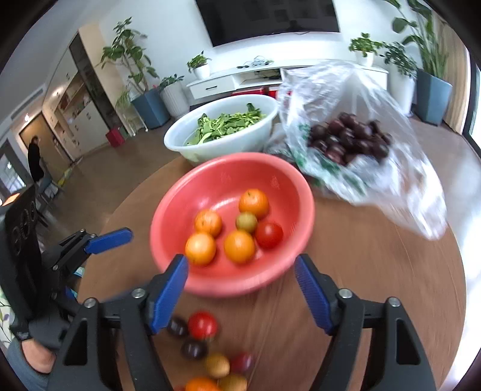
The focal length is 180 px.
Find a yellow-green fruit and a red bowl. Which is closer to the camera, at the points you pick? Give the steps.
Yellow-green fruit: at (246, 222), depth ~ 22.0 cm
Red bowl: at (270, 195), depth ~ 25.3 cm
Depths: 22.0 < 25.3
Answer: yellow-green fruit
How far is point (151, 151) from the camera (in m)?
1.735
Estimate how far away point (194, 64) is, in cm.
145.2
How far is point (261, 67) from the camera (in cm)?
136.5
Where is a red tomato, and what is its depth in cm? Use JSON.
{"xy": [268, 235], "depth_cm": 20.4}
